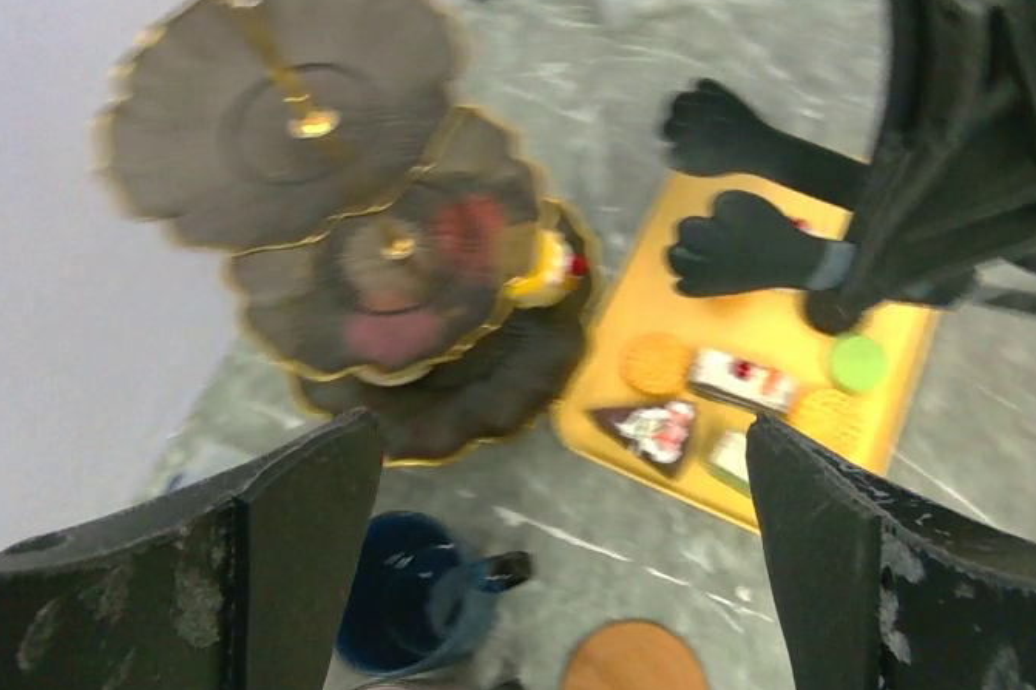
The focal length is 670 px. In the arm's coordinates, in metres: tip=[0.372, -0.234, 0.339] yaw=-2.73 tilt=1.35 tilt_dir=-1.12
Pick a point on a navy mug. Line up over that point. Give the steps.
Navy mug: at (428, 587)
Where the gripper would land: (659, 590)
Gap right in the picture ~ -0.155 m
Gap up in the picture ~ 0.001 m
Picture right, in the arm's axes = (cos(yaw), sin(yaw)) = (cos(-2.73), sin(-2.73)) = (-0.916, -0.400)
Picture up, in the arm's axes = (-sin(yaw), cos(yaw)) = (0.400, -0.916)
Move = gap right * picture right + gap up * picture up = -0.155 * (-0.916, -0.400) + 0.001 * (0.400, -0.916) = (0.142, 0.061) m
New position = tip + move = (0.372, -0.234) + (0.142, 0.061) = (0.514, -0.173) m
Length of the move = sqrt(0.142**2 + 0.061**2) = 0.155 m
Lined up already (within 0.02 m)? 0.155 >= 0.02, so no
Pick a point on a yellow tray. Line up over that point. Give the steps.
Yellow tray: at (751, 324)
Where the gripper would land: (659, 590)
Gap right in the picture ~ 0.075 m
Gap up in the picture ~ 0.187 m
Picture right, in the arm's axes = (cos(yaw), sin(yaw)) = (cos(-2.73), sin(-2.73)) = (-0.916, -0.400)
Picture up, in the arm's axes = (-sin(yaw), cos(yaw)) = (0.400, -0.916)
Move = gap right * picture right + gap up * picture up = 0.075 * (-0.916, -0.400) + 0.187 * (0.400, -0.916) = (0.006, -0.201) m
New position = tip + move = (0.372, -0.234) + (0.006, -0.201) = (0.378, -0.435) m
Length of the move = sqrt(0.006**2 + (-0.201)**2) = 0.201 m
Lined up already (within 0.02 m)? 0.201 >= 0.02, so no
